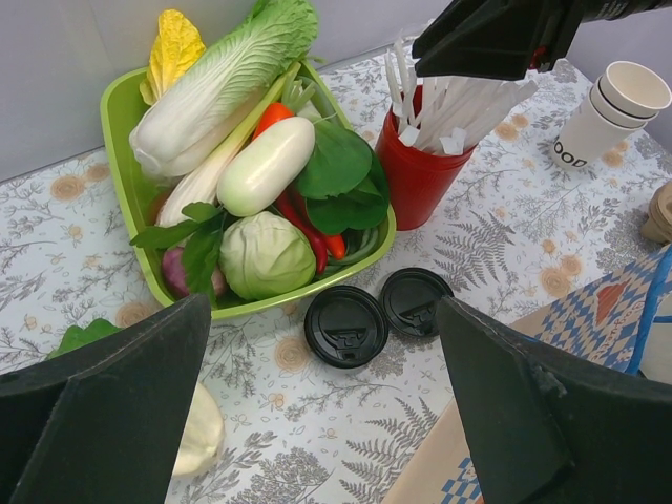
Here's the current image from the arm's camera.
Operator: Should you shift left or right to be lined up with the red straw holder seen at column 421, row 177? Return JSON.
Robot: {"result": "right"}
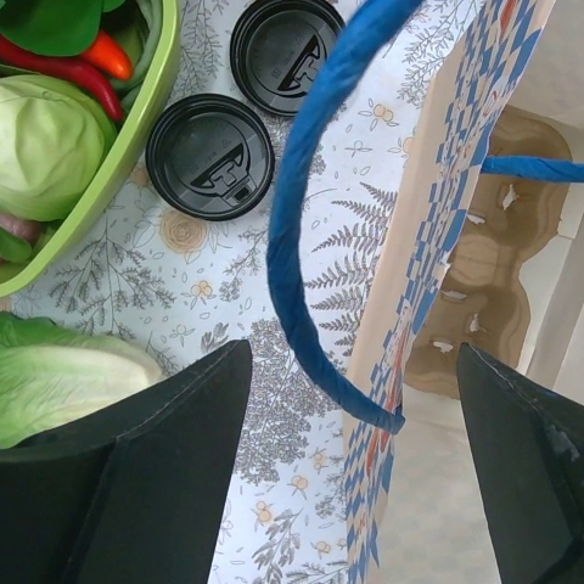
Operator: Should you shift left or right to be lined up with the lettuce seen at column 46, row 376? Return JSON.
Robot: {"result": "left"}
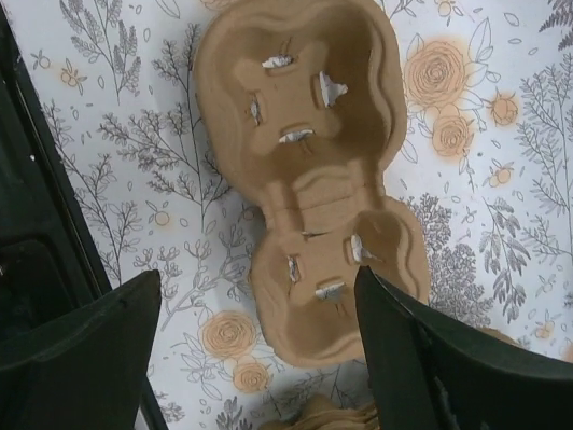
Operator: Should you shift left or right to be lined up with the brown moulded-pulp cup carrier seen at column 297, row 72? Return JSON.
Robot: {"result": "right"}
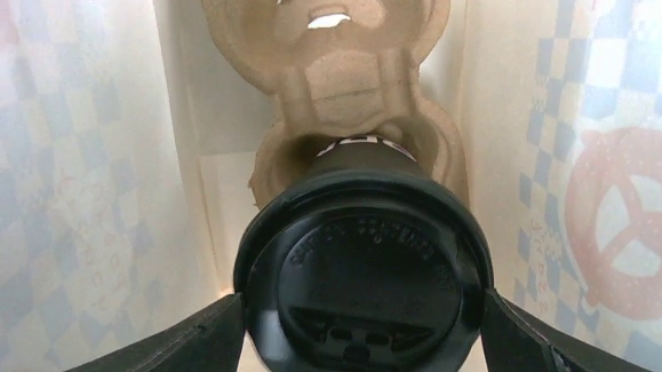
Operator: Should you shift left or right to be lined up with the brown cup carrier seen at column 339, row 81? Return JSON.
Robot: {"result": "left"}
